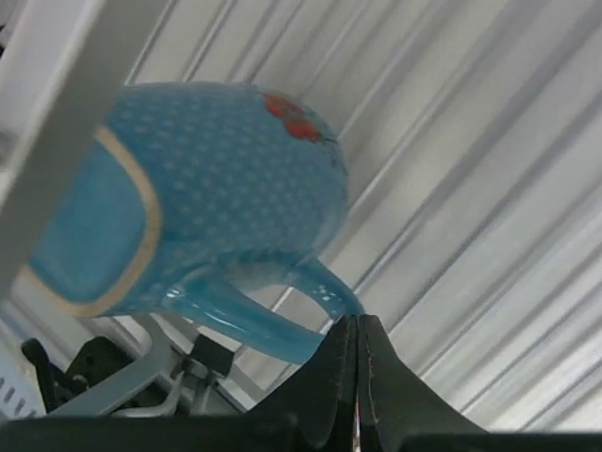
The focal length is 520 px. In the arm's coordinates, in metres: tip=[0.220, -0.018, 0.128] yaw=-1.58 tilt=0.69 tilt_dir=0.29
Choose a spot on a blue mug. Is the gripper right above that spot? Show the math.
Blue mug: pixel (206, 199)
Going straight down, the gripper lands at: (415, 253)
Offset right in the image ≈ -0.041 m
Offset up in the image ≈ 0.038 m
Image right, in the arm's axes = (cos(yaw), sin(yaw)) = (cos(-1.58), sin(-1.58)) = (-0.009, -1.000)
Image up, in the arm's axes = (-sin(yaw), cos(yaw)) = (1.000, -0.009)
Move = offset right × image right + offset up × image up = -0.041 × (-0.009, -1.000) + 0.038 × (1.000, -0.009) = (0.038, 0.041) m
Target = tip + move = (0.220, -0.018) + (0.038, 0.041) = (0.258, 0.023) m
Length of the move = √(0.038² + 0.041²) = 0.056 m
Lined up (within 0.02 m)? 0.056 ≥ 0.02, so no
